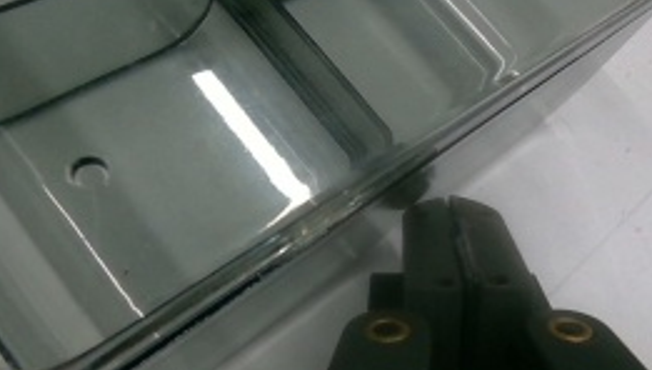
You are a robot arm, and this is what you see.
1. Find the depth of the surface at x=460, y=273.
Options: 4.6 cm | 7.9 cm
7.9 cm
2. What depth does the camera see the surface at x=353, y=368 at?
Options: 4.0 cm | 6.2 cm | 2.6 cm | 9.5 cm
6.2 cm
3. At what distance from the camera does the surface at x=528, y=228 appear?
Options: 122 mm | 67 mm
122 mm
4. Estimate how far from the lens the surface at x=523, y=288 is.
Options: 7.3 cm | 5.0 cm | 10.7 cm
7.3 cm
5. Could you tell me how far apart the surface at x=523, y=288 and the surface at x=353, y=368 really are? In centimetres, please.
2.8 cm
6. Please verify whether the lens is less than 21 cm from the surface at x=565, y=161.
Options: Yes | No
Yes
